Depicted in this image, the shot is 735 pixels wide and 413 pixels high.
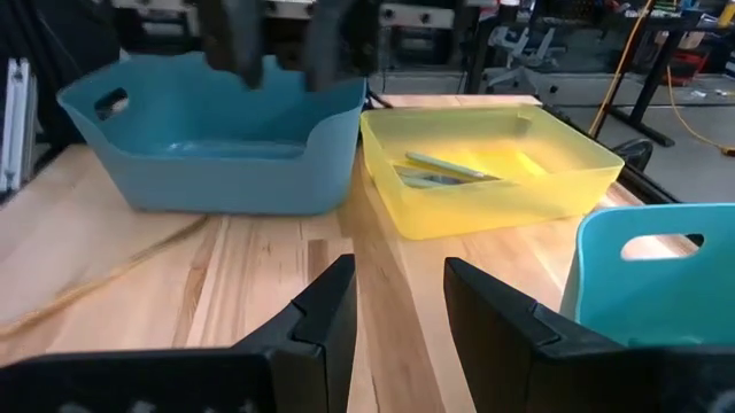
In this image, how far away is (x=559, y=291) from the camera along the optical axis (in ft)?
1.09

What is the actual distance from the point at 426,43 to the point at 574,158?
31.9 centimetres

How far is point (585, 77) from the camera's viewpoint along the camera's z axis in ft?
11.52

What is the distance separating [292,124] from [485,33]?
2.43 m

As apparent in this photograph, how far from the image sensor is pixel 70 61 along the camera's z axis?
1.476 ft

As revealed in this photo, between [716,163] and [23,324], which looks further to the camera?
[716,163]

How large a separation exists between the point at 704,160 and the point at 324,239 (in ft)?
10.13

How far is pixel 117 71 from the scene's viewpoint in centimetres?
40.4

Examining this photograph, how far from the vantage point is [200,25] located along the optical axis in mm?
185

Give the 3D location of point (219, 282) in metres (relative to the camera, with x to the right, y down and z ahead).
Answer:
(-0.134, 0.066, 0.320)

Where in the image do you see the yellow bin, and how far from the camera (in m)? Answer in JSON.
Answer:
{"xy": [494, 182], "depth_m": 0.355}

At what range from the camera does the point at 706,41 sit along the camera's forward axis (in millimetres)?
3476

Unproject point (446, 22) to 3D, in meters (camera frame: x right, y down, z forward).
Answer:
(0.039, -0.102, 0.206)

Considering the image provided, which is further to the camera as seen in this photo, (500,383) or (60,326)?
(60,326)

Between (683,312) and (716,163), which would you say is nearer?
(683,312)

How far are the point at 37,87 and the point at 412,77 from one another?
10.178 ft

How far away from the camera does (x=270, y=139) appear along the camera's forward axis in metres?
0.51

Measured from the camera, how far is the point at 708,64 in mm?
3613
